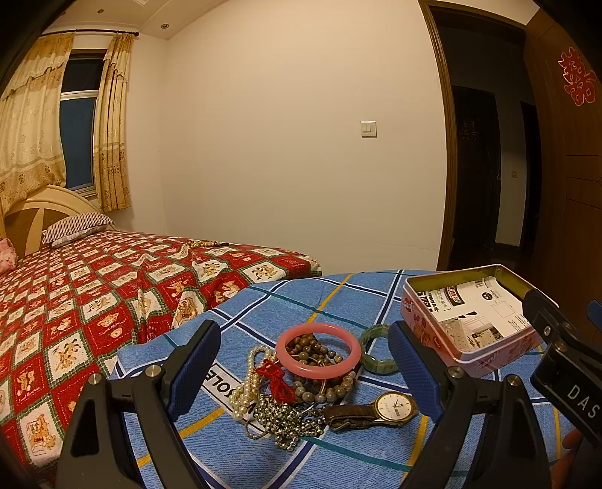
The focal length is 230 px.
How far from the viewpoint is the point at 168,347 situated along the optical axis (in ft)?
0.687

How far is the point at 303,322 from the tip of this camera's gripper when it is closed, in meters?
0.153

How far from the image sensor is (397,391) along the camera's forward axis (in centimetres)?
16.6

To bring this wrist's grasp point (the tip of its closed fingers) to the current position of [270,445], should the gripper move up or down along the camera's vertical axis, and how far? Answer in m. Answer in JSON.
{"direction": "down", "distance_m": 0.104}

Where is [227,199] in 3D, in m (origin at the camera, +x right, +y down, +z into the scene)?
(-0.579, -0.457, 1.657)

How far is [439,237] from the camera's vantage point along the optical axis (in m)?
1.164

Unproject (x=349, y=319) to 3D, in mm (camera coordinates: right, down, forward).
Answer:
(57, 74, 282)

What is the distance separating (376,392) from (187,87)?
2345 mm

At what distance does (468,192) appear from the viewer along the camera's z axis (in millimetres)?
2195

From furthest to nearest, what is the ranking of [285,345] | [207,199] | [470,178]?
[470,178], [207,199], [285,345]

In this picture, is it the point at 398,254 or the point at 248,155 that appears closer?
the point at 398,254

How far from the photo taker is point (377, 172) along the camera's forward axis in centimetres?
118.6

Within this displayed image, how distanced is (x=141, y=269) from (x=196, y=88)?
6.120 ft

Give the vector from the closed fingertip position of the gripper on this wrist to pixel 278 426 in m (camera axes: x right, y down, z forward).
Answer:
(-0.019, 0.088, 0.008)

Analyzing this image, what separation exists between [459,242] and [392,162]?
2005mm

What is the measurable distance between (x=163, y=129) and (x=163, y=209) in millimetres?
822

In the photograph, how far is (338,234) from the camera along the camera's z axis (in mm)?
1412

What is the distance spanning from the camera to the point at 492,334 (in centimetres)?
20.6

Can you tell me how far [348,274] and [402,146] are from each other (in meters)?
1.042

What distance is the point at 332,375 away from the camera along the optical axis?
0.169 meters

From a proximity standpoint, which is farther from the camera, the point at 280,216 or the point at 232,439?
the point at 280,216

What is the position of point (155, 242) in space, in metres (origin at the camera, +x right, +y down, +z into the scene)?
(-0.563, -0.067, 0.748)

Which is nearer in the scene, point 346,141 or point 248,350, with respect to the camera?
point 248,350

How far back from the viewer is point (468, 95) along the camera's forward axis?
1.729 meters

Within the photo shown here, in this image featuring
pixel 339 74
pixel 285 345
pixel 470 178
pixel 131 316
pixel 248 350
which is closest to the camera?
pixel 285 345

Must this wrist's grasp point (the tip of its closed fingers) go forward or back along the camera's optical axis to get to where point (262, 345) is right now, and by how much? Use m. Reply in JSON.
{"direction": "forward", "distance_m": 0.108}

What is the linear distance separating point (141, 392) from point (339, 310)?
26.5 centimetres
